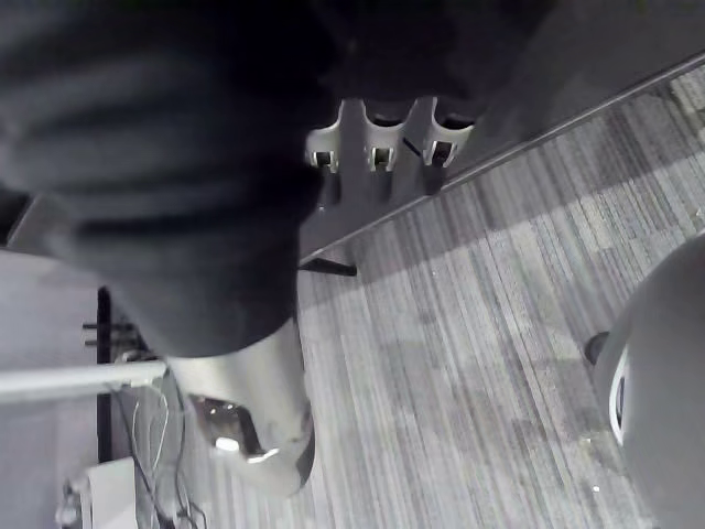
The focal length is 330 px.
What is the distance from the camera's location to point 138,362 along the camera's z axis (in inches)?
48.07

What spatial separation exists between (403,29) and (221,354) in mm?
71

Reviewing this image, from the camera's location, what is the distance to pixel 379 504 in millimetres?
678

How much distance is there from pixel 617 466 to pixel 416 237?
1.591 ft

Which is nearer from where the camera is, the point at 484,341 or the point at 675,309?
the point at 675,309

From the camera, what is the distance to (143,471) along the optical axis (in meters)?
1.257

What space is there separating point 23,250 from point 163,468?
3.818ft

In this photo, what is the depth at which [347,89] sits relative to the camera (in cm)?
6.4

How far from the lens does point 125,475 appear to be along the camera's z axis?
1193 mm

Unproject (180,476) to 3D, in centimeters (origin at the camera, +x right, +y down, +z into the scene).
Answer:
(-55.3, 67.0, 110.0)

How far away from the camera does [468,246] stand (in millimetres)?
626

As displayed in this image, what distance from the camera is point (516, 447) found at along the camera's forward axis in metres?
0.542

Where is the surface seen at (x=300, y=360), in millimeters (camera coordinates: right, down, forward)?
(-13, 25, 97)

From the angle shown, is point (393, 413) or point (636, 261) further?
point (393, 413)

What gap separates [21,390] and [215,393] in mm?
1204

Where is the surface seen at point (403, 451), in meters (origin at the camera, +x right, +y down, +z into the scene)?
(0.117, 0.348, 0.659)

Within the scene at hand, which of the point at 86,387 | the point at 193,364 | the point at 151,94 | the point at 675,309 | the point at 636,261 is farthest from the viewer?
the point at 86,387

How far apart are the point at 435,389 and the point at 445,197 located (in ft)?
1.240

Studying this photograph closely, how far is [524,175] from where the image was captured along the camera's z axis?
0.580 m

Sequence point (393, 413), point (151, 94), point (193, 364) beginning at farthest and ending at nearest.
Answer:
point (393, 413) → point (193, 364) → point (151, 94)

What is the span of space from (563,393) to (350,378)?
1.344 ft

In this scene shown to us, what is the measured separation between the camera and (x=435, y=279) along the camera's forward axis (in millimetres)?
659

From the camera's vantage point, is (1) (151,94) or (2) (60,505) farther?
(2) (60,505)
